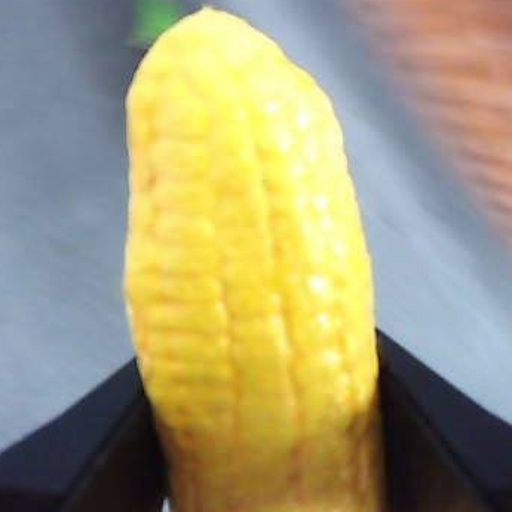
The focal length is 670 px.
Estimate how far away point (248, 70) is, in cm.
11.7
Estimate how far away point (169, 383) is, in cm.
12.7
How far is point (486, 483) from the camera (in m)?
0.106
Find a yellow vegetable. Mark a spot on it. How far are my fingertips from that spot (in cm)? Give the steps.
Where the fingertips would meet: pixel (273, 352), depth ≈ 13.3 cm
Yellow vegetable: pixel (248, 273), depth ≈ 11.7 cm
Ahead = object depth - fingertip depth = 11.7 - 13.3 = -1.6 cm
Right of the fingertips ≈ -0.4 cm
Down from the fingertips ≈ -1.7 cm
Distance = √(ahead² + right² + down²) = √((-1.6)² + (-0.4)² + (-1.7)²) = 2.4 cm
